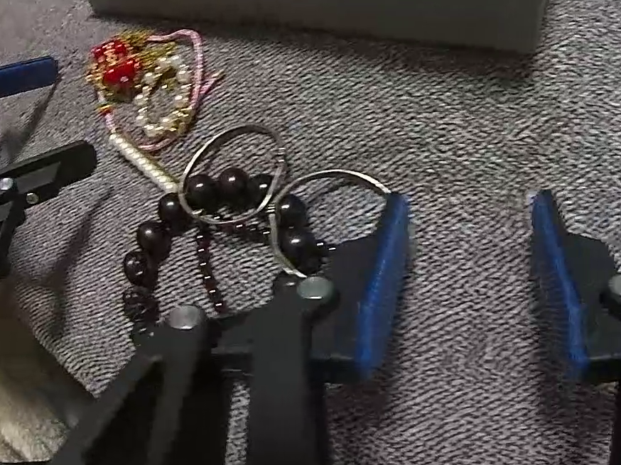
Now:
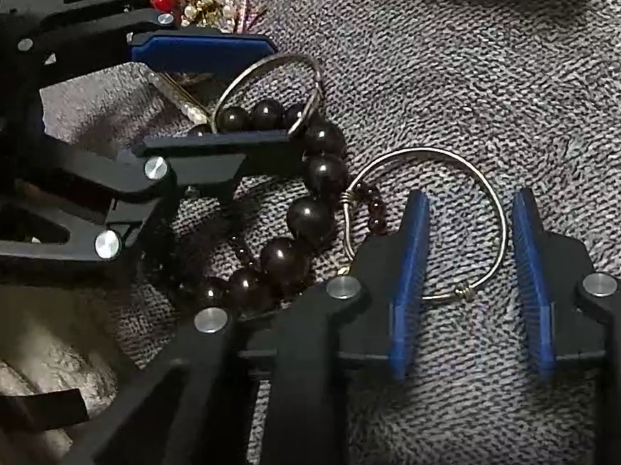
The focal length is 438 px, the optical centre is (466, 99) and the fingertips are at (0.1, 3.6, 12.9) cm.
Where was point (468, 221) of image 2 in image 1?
[441, 271]
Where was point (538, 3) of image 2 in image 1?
[488, 68]
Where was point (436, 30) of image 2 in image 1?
[395, 97]
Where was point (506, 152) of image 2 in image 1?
[469, 205]
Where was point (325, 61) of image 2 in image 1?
[289, 127]
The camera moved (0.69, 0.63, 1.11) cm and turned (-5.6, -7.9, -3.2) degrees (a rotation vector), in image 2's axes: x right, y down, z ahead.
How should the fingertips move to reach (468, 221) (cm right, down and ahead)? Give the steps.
Match in image 1: (441, 271)
Lens distortion: too large to triangulate
Depth ≈ 12.2 cm
Right of the camera = (x - centre x) × depth / focal length = (468 - 466) × 12.2 / 438 = 0.1 cm
Down from the camera = (y - centre y) × depth / focal length = (221 - 99) × 12.2 / 438 = 3.4 cm
Offset = (right, down, depth) - fingertips = (0.1, 3.4, 12.2) - (0.1, 3.6, 12.9) = (0.0, -0.2, -0.7) cm
Is that point where the fingertips would close? yes
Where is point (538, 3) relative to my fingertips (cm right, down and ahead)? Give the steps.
Match in image 1: (488, 68)
Lens distortion: small
With the camera's turn undone = (488, 68) rotated by (5.6, 7.9, 3.2) degrees = (553, 27)
Shift in y = 27 - 3 = 24 px
Pixels from centre = 27 - 99 = -72 px
Depth = (focal length × move down - pixels from centre × move ahead) / shift = (438 × 0.63 - (-72) × 1.11) / 24 = (275.94 - (-79.92)) / 24 = 355.86 / 24 = 14.8 cm
Right of the camera = (x - centre x) × depth / focal length = (538 - 466) × 14.8 / 438 = 2.4 cm
Down from the camera = (y - centre y) × depth / focal length = (3 - 99) × 14.8 / 438 = -3.2 cm
Offset = (right, down, depth) - fingertips = (2.4, -3.2, 14.8) - (0.1, 3.6, 12.9) = (2.3, -6.8, 1.9) cm
Is that point where the fingertips would close? no
